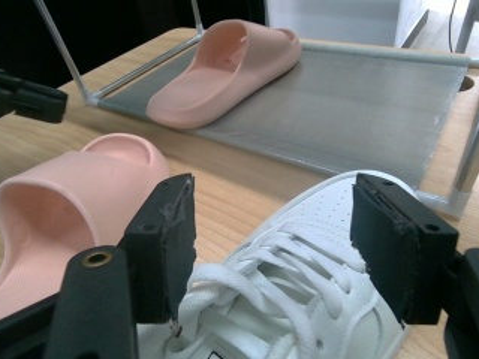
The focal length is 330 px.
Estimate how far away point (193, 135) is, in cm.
37.7
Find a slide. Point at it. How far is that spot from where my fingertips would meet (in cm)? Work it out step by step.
Where the fingertips would meet: at (271, 197), depth ~ 11.2 cm
Slide: at (229, 71), depth ~ 42.1 cm
Ahead = object depth - fingertip depth = 42.1 - 11.2 = 30.9 cm
Right of the fingertips ~ -3.0 cm
Down from the fingertips ~ -14.6 cm
Total distance = sqrt(ahead**2 + right**2 + down**2) = sqrt(30.9**2 + (-3.0)**2 + (-14.6)**2) = 34.3 cm
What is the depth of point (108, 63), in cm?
58.6
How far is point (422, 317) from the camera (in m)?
0.073
